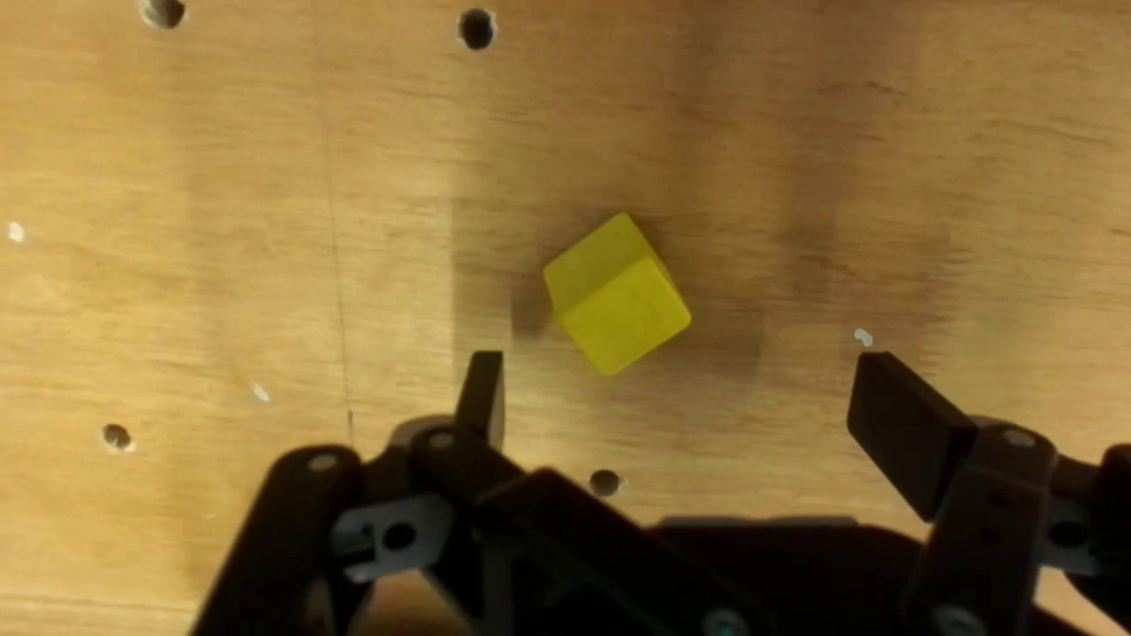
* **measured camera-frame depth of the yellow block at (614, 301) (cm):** 16
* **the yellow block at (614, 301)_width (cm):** 3
